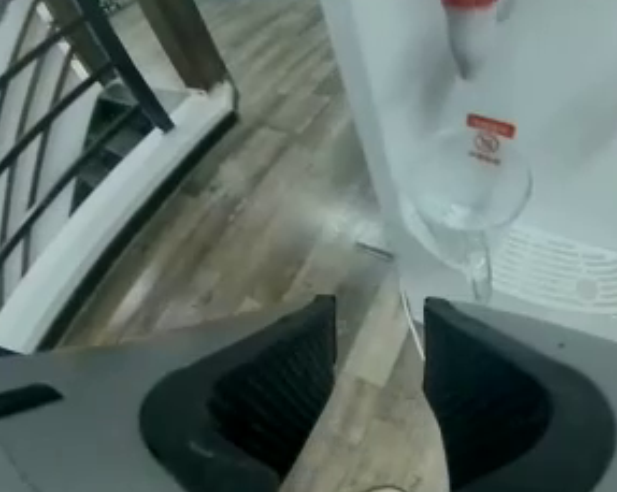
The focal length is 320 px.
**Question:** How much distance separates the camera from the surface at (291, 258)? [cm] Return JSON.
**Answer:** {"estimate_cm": 87.0}

